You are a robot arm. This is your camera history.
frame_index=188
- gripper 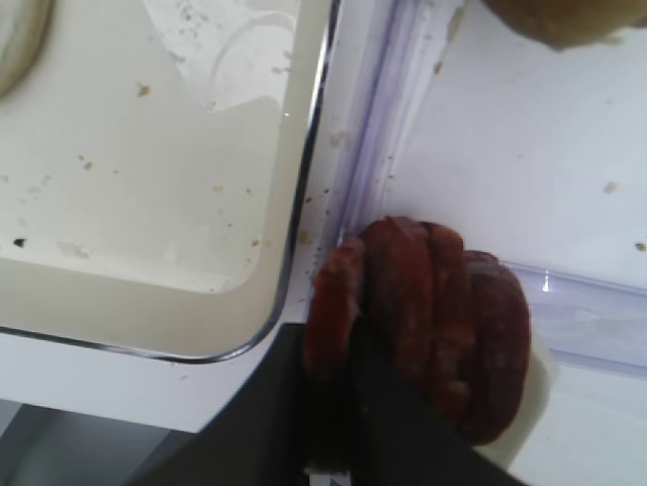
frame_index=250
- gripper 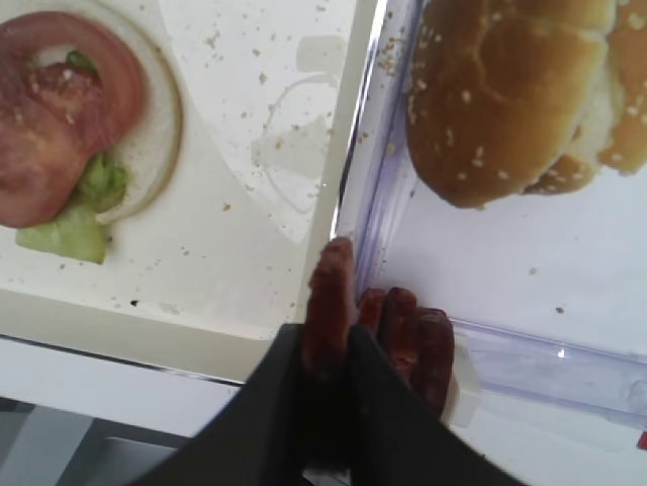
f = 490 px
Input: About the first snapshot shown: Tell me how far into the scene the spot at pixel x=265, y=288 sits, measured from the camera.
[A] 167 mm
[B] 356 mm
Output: [A] 167 mm
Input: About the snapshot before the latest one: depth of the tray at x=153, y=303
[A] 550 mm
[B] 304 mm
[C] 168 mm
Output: [C] 168 mm
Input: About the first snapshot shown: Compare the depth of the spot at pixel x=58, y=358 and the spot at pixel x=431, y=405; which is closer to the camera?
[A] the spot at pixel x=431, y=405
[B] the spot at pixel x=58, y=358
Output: [A] the spot at pixel x=431, y=405
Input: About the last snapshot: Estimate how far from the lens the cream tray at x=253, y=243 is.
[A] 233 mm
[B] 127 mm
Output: [A] 233 mm
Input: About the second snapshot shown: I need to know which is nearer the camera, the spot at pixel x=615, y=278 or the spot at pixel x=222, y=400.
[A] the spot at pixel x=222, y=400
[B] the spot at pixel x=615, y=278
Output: [B] the spot at pixel x=615, y=278
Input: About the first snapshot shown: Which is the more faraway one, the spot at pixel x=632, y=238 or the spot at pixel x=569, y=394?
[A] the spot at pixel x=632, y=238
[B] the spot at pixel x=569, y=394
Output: [B] the spot at pixel x=569, y=394
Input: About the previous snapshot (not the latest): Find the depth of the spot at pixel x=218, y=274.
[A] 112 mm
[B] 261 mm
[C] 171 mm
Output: [C] 171 mm
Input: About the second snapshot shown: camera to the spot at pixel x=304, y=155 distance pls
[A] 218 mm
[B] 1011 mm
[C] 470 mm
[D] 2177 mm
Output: [A] 218 mm
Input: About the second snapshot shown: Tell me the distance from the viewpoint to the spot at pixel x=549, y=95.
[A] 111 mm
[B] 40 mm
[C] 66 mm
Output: [A] 111 mm
